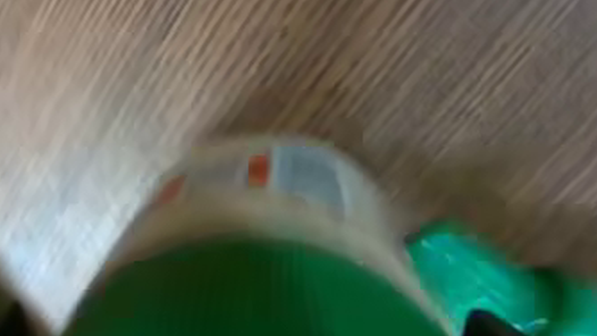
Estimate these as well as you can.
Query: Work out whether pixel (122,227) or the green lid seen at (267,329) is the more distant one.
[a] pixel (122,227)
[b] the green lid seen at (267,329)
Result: a
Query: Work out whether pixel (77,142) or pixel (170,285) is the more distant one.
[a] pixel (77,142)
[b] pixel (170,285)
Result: a
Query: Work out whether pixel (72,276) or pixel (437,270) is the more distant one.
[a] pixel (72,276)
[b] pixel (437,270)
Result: a
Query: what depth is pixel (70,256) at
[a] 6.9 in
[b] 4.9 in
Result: a
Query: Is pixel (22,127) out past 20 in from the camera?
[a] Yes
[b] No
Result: b
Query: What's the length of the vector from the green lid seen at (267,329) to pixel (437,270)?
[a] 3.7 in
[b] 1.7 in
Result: a
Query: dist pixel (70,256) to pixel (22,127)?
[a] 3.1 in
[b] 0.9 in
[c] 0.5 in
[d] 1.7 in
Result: d
